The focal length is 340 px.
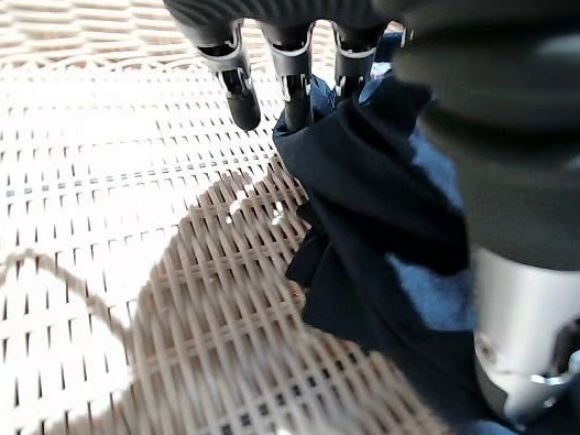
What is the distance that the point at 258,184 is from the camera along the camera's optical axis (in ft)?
0.617

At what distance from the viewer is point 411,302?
4.37 inches

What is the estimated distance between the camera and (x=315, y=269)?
0.144 meters

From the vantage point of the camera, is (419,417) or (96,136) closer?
(419,417)

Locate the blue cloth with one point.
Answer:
(384, 228)

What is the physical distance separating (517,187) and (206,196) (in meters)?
0.146

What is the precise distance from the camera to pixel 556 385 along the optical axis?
74 millimetres

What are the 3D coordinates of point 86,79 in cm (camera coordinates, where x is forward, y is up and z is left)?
(20.9, 8.0, 11.9)

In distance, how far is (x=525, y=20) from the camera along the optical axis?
43 mm

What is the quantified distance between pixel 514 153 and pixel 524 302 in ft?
0.104

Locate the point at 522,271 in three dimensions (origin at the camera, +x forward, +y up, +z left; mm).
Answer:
(60, -10, -42)

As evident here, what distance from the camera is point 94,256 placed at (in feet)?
0.465

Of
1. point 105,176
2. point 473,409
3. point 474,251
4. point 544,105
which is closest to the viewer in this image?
point 544,105

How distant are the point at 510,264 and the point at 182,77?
23.0 centimetres

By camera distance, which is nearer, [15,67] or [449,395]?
[449,395]

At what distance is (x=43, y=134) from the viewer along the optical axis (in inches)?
6.99

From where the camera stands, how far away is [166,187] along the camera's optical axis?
6.85 inches

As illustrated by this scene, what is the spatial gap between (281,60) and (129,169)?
3.74 inches
